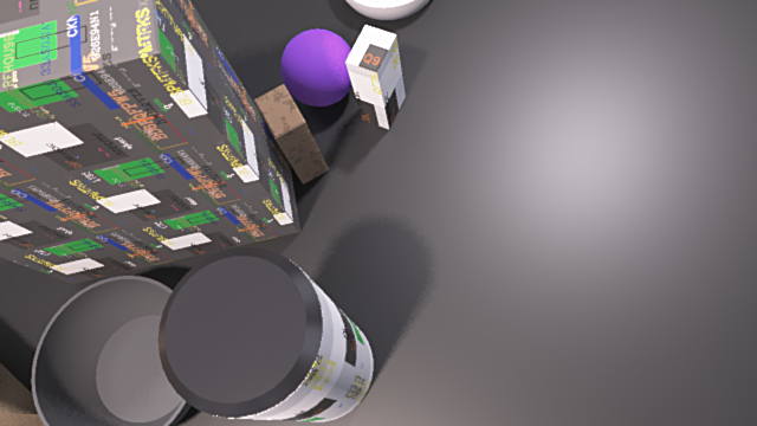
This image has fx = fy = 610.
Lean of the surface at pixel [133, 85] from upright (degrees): 0
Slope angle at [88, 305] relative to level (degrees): 76
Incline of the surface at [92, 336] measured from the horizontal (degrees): 56
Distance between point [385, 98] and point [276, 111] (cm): 6
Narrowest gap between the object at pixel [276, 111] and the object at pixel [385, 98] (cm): 3
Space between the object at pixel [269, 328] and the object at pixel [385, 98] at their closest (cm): 11
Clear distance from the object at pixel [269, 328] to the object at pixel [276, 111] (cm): 8
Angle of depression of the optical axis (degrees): 69
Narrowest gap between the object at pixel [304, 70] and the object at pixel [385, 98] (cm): 1
